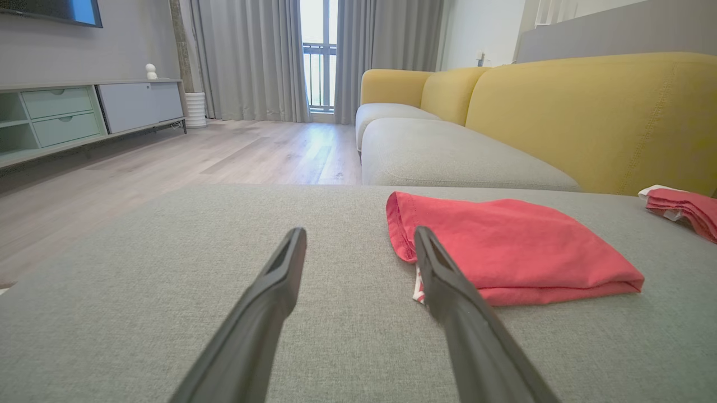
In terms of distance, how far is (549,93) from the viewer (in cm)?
91.2

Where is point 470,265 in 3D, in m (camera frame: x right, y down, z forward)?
(0.096, 0.044, 0.234)

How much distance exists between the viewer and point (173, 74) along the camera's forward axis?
9.241ft

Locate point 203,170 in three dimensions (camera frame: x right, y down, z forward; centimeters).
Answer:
(-95.3, -26.8, 167.2)

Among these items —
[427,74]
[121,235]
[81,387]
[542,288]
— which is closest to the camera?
[81,387]

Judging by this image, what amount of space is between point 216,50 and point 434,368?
4.126m

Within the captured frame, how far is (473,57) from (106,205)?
2684mm

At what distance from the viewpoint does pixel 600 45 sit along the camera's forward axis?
106.1 cm

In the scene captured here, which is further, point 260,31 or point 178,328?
point 260,31

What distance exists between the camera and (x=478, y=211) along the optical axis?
0.925ft

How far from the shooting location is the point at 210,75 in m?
3.366

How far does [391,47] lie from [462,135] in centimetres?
281.0

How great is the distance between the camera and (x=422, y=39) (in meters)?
3.257

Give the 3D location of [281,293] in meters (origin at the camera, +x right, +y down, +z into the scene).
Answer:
(-0.022, 0.022, 0.077)

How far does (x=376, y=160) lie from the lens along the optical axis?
0.870 m

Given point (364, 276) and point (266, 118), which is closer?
point (364, 276)

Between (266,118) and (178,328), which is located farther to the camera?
(266,118)

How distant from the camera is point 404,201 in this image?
0.292m

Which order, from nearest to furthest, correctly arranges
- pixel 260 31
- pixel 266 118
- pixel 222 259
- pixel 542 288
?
pixel 542 288 → pixel 222 259 → pixel 260 31 → pixel 266 118

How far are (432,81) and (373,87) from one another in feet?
1.870

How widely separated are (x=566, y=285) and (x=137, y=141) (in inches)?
116.32

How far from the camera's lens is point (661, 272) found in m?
0.272

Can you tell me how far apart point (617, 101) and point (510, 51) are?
1.335 metres
